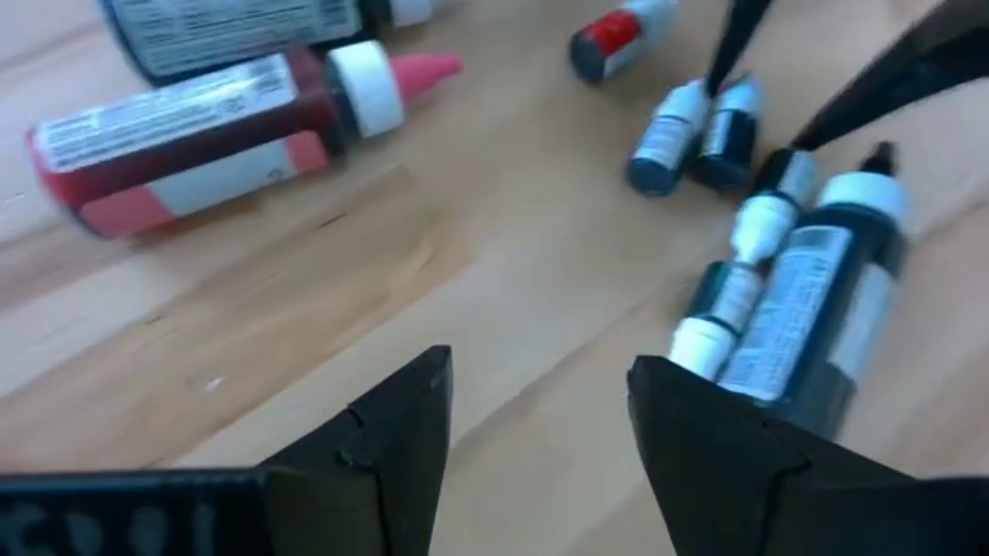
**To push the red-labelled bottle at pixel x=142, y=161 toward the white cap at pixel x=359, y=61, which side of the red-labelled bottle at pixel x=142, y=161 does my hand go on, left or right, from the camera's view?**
left

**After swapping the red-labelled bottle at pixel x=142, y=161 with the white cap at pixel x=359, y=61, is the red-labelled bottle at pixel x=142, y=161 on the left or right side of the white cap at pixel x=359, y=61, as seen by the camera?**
right

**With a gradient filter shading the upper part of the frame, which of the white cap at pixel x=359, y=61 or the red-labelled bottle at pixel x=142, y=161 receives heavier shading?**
the white cap

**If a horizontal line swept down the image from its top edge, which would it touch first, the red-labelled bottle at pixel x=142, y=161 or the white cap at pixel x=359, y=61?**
the white cap

